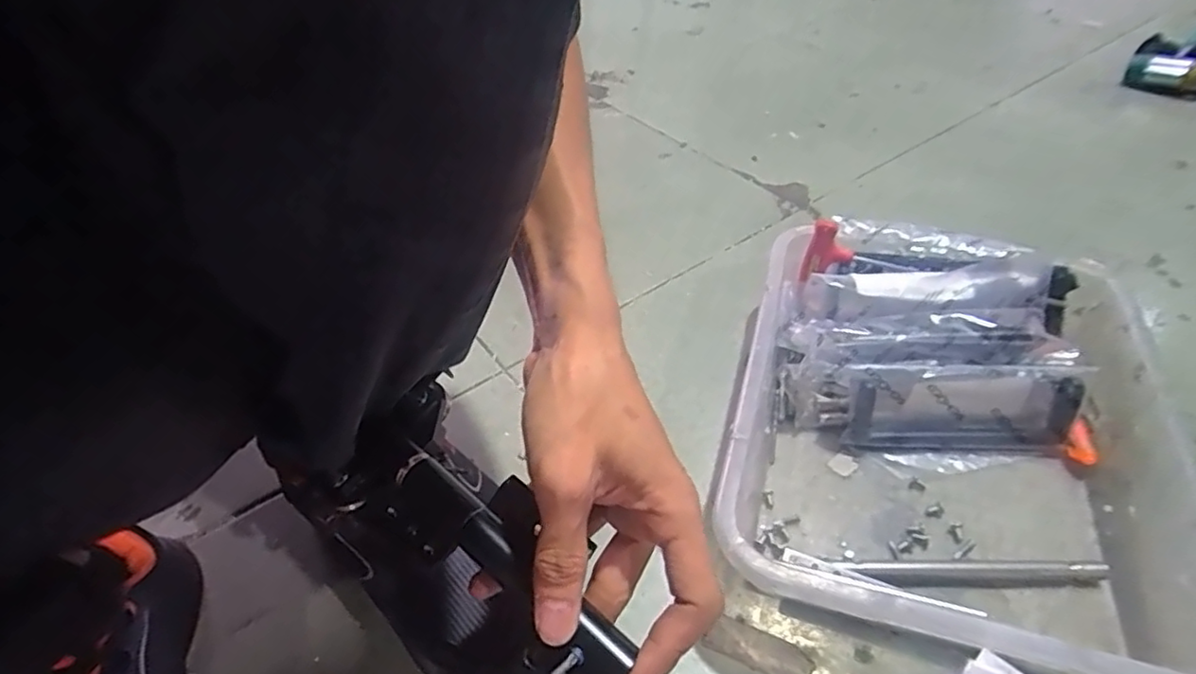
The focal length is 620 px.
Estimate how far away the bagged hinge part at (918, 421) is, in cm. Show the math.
Opposite edges: (781, 401), (1081, 405)
Physical size: about 22.2 cm
Size in the image = sqrt((1081 - 781)^2 + (405 - 401)^2) = 300 px
Distance from the camera = focal length * physical size / size in the image = 620 * 22.2 / 300 = 45.9 cm
